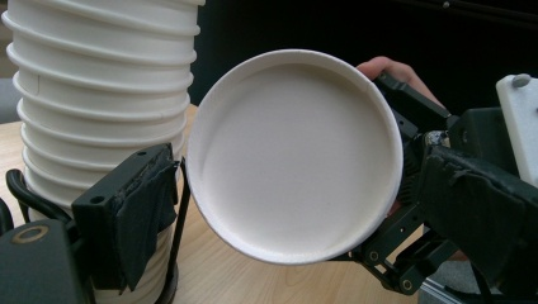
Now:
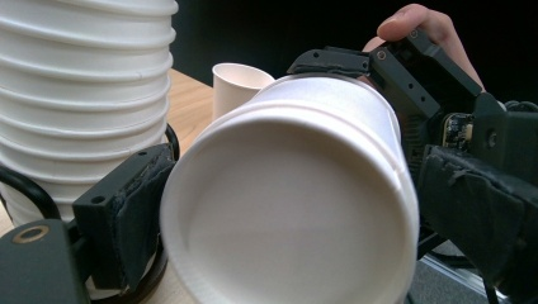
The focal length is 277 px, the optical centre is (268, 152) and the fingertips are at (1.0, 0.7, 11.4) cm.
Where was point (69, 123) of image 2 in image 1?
[98, 157]
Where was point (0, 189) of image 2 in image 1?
[29, 214]
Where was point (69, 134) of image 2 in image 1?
[96, 167]
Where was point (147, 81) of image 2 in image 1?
[167, 120]
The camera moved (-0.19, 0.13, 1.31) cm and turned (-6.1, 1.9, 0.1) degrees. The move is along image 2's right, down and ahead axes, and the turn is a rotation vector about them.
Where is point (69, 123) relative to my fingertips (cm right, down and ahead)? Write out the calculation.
Match in image 1: (98, 157)
Lens distortion: small
With the camera's turn undone = (98, 157) rotated by (6.1, -1.9, -0.1) degrees = (84, 128)
Shift in x = 84 - 69 = 15 px
Pixels from centre = 84 - 268 = -184 px
Depth = (focal length * move right - pixels from centre * move ahead) / shift = (277 * (-0.19) - (-184) * 1.31) / 15 = (-52.63 - (-241.04)) / 15 = 188.41 / 15 = 12.6 cm
Right of the camera = (x - centre x) * depth / focal length = (69 - 268) * 12.6 / 277 = -9.1 cm
Down from the camera = (y - centre y) * depth / focal length = (123 - 152) * 12.6 / 277 = -1.3 cm
Offset = (right, down, depth) - fingertips = (-9.1, -1.3, 12.6) - (1.0, 0.7, 11.4) = (-10.1, -2.0, 1.2) cm
Would closing now pinch that exact spot? no
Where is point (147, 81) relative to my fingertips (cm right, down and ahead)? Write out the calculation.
Match in image 1: (167, 120)
Lens distortion: small
With the camera's turn undone = (167, 120) rotated by (6.1, -1.9, -0.1) degrees = (154, 89)
Shift in y = 89 - 81 = 8 px, too small to triangulate
Depth: about 13.5 cm
Right of the camera = (x - centre x) * depth / focal length = (147 - 268) * 13.5 / 277 = -5.9 cm
Down from the camera = (y - centre y) * depth / focal length = (81 - 152) * 13.5 / 277 = -3.5 cm
Offset = (right, down, depth) - fingertips = (-5.9, -3.5, 13.5) - (1.0, 0.7, 11.4) = (-6.9, -4.2, 2.1) cm
Would closing now pinch that exact spot? no
